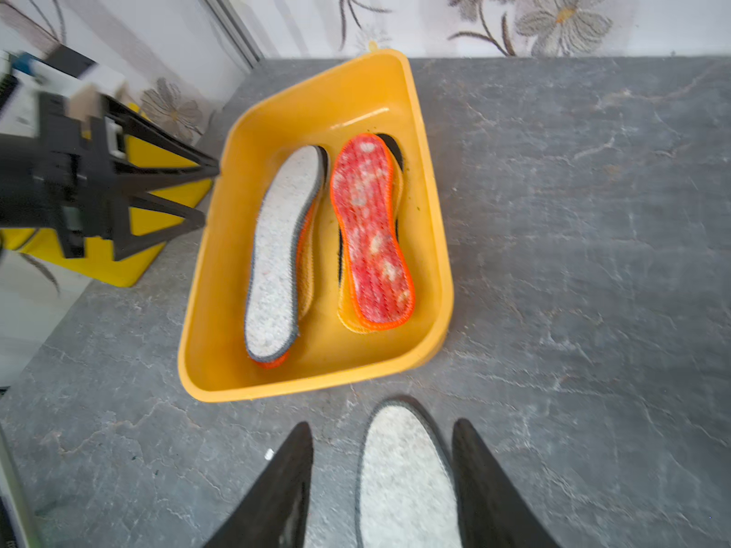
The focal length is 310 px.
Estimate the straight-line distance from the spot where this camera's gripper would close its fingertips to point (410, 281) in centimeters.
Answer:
18.7

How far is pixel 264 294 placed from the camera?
1.026ft

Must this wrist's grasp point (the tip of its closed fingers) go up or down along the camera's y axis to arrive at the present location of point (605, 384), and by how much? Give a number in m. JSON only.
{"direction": "down", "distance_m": 0.025}

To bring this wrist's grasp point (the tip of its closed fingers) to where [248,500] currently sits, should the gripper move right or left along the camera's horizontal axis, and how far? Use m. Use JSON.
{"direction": "left", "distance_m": 0.030}

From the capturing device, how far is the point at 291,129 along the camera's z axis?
1.418ft

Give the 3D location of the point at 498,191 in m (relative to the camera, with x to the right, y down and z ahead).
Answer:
(0.135, -0.079, 0.307)

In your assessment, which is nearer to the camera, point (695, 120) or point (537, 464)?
point (537, 464)

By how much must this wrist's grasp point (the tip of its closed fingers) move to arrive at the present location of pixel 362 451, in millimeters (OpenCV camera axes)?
(-6, 87, 160)

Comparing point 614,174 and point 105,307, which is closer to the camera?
point 614,174

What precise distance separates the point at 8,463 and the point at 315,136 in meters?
0.567

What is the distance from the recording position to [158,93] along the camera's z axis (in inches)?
22.68

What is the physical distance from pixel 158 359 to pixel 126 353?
6.5cm

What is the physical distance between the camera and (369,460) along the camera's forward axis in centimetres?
25.0

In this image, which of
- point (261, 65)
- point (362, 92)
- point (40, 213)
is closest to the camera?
point (40, 213)

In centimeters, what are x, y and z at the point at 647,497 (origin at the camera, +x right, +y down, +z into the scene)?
(17.0, 12.6, 18.4)

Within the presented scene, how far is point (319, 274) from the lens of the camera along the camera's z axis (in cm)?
34.5

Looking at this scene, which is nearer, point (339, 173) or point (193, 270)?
point (339, 173)

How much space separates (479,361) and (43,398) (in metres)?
0.588

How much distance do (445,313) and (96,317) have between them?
0.540 meters

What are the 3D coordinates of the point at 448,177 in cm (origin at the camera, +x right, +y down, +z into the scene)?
(9.3, -10.0, 33.8)

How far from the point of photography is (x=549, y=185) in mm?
288

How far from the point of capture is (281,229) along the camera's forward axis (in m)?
0.338

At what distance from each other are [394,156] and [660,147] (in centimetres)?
25.1

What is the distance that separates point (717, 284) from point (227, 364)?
1.316 feet

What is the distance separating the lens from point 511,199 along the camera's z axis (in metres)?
0.299

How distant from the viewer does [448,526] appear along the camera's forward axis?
0.211 m

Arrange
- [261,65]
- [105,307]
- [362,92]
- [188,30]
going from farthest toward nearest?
[261,65]
[188,30]
[105,307]
[362,92]
